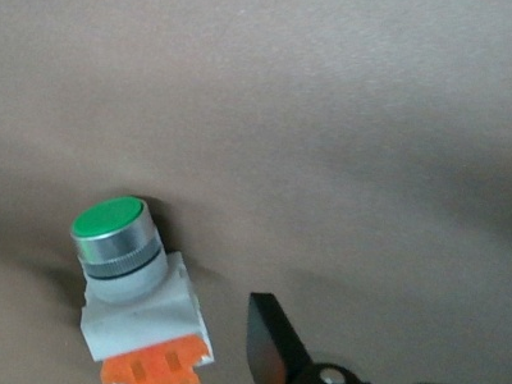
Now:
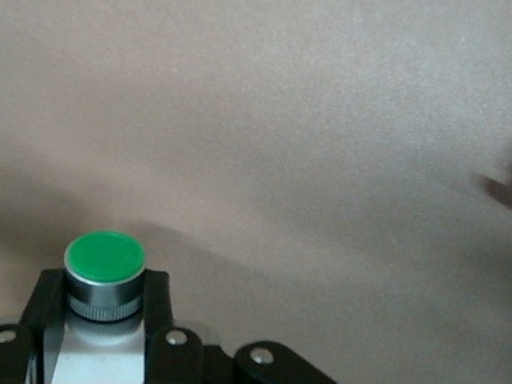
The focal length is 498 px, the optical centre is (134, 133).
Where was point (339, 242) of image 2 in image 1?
[418, 205]
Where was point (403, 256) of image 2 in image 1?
[489, 222]
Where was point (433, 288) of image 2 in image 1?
out of view
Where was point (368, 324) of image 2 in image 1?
[446, 298]
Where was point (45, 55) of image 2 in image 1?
out of view
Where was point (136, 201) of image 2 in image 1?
[195, 158]
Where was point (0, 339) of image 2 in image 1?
on the gripper
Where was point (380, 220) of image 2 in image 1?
[465, 181]
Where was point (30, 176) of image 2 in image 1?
[78, 129]
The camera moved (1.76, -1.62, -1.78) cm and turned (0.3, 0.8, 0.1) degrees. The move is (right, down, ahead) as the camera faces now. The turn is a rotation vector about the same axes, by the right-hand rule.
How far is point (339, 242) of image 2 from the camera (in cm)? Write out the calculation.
Match in image 1: (418, 205)
Lens distortion: small
Without the rotation = (418, 205) rotated by (-0.3, -0.8, -0.1) degrees = (409, 207)
Parallax in x = 409 − 339 = 70 px
Pixels from centre = 409 − 134 = 275 px
Depth = (focal length × move right − pixels from centre × move ahead) / parallax = (498 × 1.76 − 275 × (-1.78)) / 70 = (876.48 − (-489.5)) / 70 = 1365.98 / 70 = 19.5 cm
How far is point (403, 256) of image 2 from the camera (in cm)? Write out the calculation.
Match in image 1: (489, 222)
Lens distortion: small
Without the rotation = (489, 222) rotated by (-0.3, -0.8, -0.1) degrees = (479, 223)
Parallax in x = 479 − 403 = 76 px
Pixels from centre = 479 − 134 = 345 px
Depth = (focal length × move right − pixels from centre × move ahead) / parallax = (498 × 1.76 − 345 × (-1.78)) / 76 = (876.48 − (-614.1)) / 76 = 1490.58 / 76 = 19.6 cm
